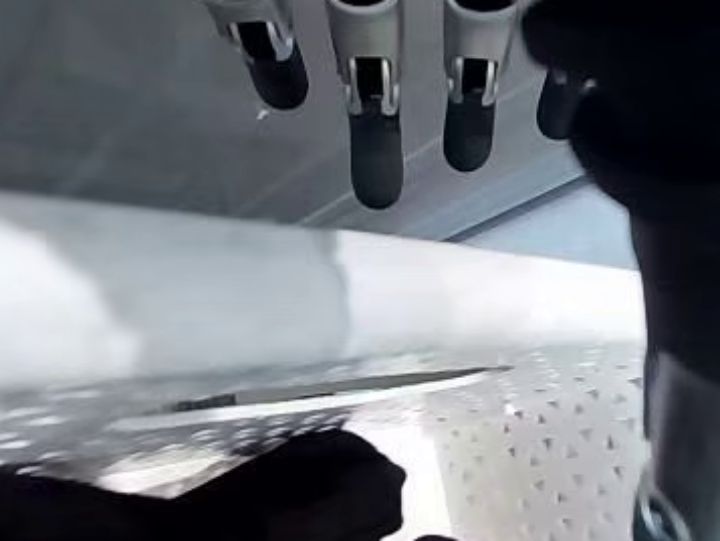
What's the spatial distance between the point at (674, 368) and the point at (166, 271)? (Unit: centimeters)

8.8

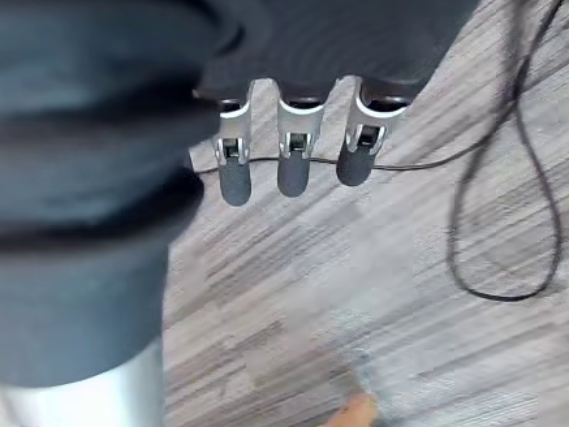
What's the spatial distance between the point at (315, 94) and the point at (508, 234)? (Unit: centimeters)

45.6

